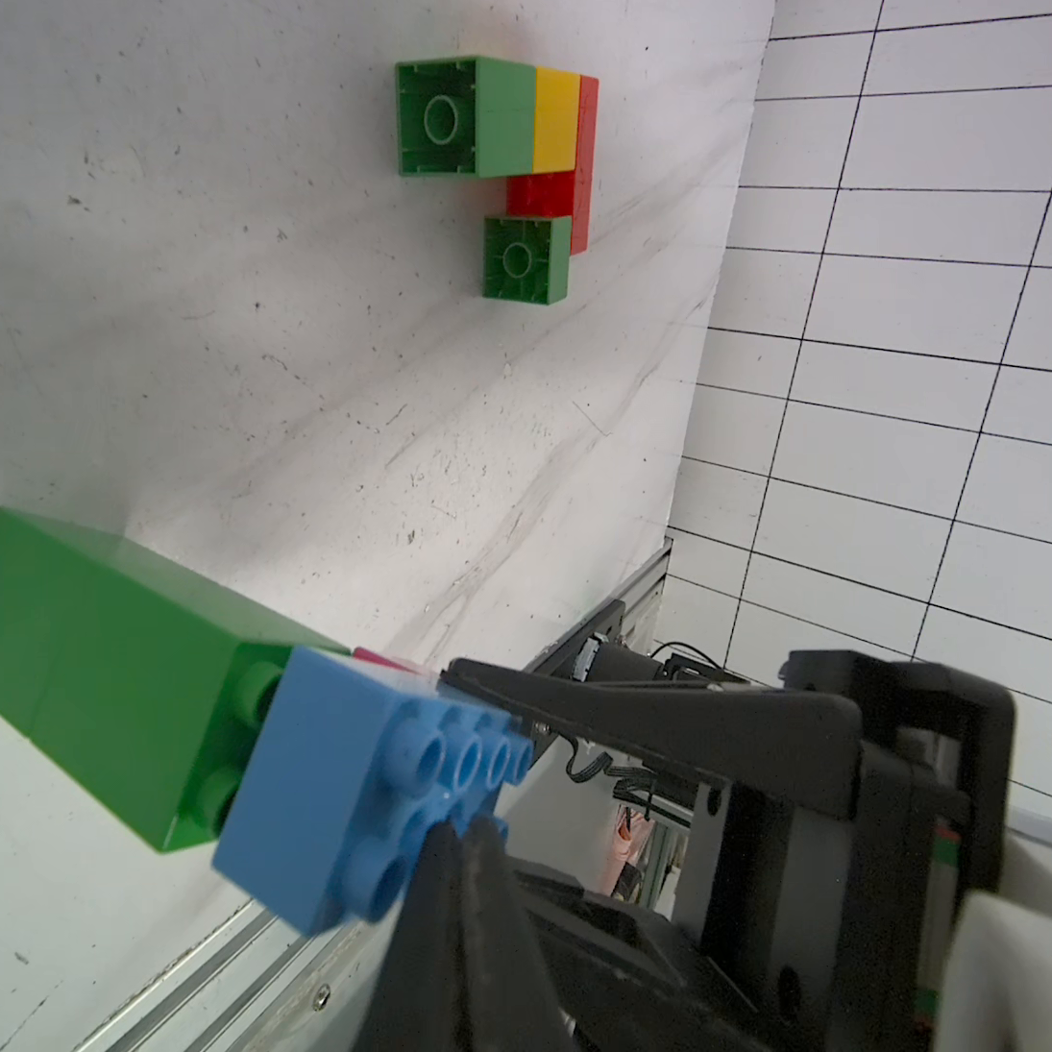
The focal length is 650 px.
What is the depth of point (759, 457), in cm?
71.5
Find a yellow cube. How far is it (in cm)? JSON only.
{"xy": [560, 85], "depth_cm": 23.8}
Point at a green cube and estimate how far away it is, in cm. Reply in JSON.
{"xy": [528, 245], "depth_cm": 26.8}
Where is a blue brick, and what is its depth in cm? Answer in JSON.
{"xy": [380, 757], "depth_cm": 9.0}
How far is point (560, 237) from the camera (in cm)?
26.8
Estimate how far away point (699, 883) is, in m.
0.16
